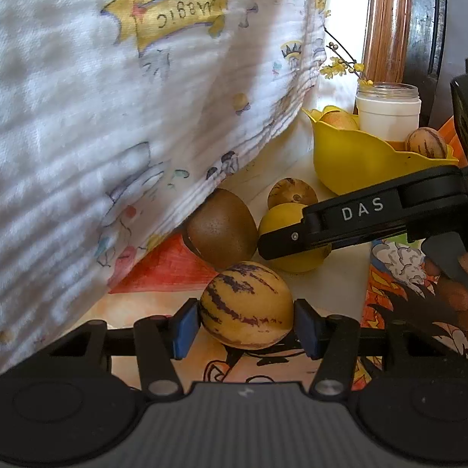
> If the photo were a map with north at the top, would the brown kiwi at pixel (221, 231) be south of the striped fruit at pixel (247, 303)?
no
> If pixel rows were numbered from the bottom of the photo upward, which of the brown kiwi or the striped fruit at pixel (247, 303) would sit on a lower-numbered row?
the striped fruit
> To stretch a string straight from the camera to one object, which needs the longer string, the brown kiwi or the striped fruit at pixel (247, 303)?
the brown kiwi
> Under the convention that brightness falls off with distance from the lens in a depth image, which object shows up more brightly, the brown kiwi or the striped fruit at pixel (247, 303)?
the striped fruit
